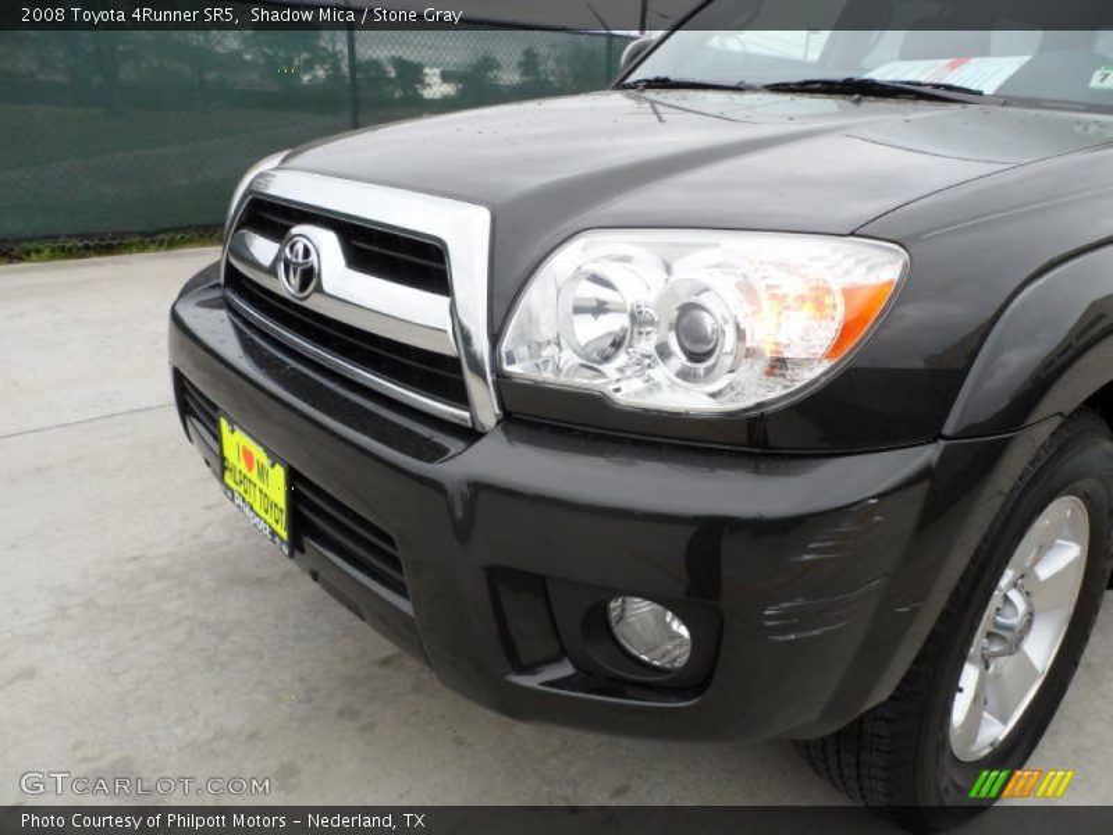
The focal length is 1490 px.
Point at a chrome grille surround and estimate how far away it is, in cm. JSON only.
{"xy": [374, 291], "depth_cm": 197.4}
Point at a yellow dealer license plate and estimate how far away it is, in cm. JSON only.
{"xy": [255, 483], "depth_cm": 220.2}
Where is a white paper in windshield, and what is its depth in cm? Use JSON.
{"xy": [955, 71], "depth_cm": 244.7}
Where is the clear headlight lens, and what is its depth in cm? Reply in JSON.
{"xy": [699, 313], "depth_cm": 174.5}
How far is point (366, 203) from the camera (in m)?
2.01
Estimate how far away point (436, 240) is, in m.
1.89
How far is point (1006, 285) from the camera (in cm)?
174.2
